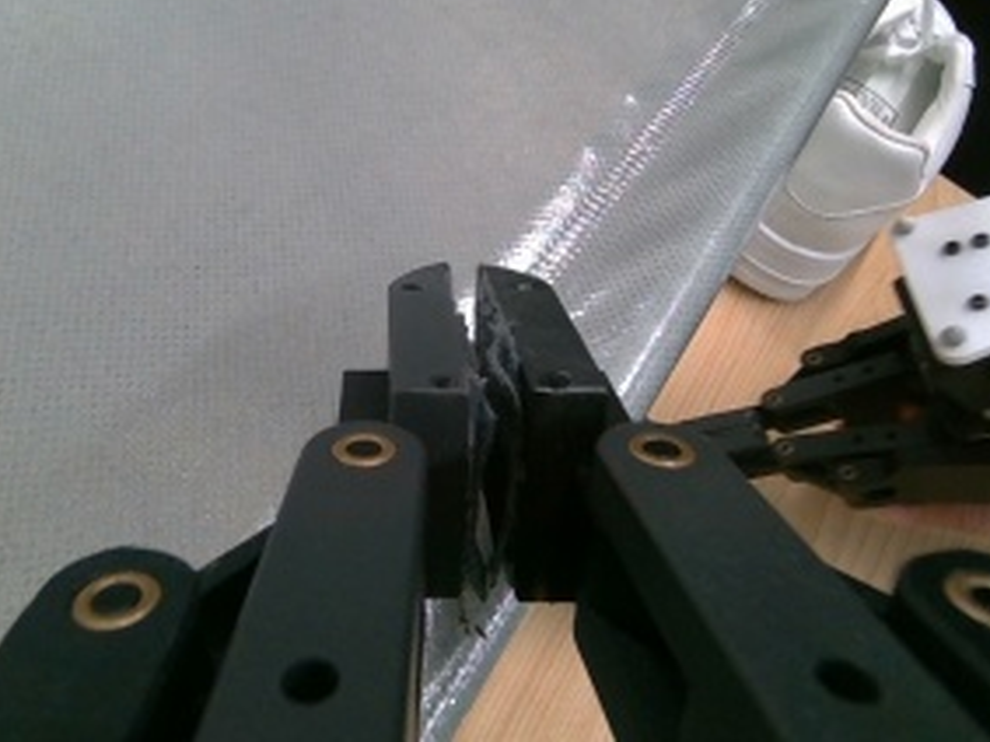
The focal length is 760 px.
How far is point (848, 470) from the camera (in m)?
0.264
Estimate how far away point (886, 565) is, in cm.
33.3
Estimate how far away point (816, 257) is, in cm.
36.4
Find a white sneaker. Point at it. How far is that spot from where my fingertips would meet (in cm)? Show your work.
Where the fingertips would meet: pixel (457, 365), depth ≈ 11.2 cm
White sneaker: pixel (886, 134), depth ≈ 31.7 cm
Forward = object depth − fingertip depth = 31.7 − 11.2 = 20.5 cm
Right of the fingertips ≈ 20.1 cm
Down from the fingertips ≈ -8.5 cm
Distance = √(forward² + right² + down²) = √(20.5² + 20.1² + (-8.5)²) = 29.9 cm
